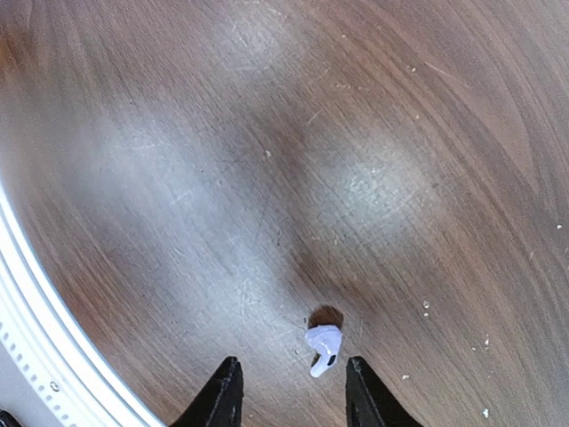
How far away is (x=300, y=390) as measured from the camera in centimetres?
14.4

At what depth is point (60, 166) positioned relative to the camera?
146 mm

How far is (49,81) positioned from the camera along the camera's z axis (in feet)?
0.464

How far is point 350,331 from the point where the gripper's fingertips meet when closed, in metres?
0.054

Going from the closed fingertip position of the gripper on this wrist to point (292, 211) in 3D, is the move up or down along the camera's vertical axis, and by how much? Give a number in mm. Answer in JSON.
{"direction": "up", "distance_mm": 55}

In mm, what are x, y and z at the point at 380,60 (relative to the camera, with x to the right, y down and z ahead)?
(42, -69, 122)

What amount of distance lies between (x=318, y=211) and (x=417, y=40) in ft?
0.312

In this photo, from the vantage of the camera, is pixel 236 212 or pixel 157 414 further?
pixel 157 414

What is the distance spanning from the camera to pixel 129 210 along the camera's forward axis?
0.469 ft

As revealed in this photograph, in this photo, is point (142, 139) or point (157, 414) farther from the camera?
point (157, 414)

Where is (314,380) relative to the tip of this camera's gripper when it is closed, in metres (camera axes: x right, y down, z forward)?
(0.012, 0.035, 0.051)

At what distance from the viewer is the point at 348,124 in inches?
5.01

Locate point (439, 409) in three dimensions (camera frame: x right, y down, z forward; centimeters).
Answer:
(9.0, 11.8, 13.8)

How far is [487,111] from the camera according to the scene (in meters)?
0.118

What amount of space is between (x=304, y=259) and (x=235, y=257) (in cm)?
3.2

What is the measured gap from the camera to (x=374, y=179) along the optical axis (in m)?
0.129

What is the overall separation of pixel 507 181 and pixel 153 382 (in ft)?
0.755

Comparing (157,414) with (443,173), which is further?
(157,414)

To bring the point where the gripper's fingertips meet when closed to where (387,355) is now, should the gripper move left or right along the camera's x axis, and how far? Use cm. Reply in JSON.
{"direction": "right", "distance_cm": 4.9}

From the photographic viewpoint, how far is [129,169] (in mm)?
141

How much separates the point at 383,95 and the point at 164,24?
119mm

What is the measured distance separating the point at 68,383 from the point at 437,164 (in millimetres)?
291

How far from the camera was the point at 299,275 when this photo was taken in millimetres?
137

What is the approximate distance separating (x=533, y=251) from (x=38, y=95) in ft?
1.033

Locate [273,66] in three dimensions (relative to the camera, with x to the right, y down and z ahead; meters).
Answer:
(-0.007, -0.067, 0.128)
